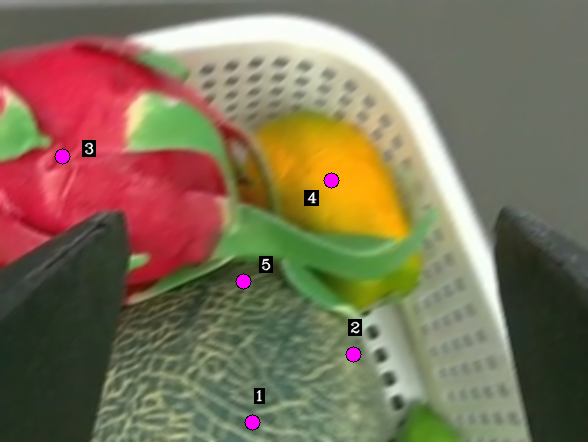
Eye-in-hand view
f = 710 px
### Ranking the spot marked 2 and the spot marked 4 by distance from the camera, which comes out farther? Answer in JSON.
{"answer": "spot marked 4"}

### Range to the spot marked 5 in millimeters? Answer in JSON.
{"answer_mm": 272}

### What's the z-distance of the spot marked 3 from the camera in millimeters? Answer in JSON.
{"answer_mm": 225}

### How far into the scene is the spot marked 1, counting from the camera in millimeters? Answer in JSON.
{"answer_mm": 239}

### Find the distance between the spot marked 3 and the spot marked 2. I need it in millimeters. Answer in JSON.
{"answer_mm": 121}

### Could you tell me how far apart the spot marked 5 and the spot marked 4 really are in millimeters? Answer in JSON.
{"answer_mm": 67}

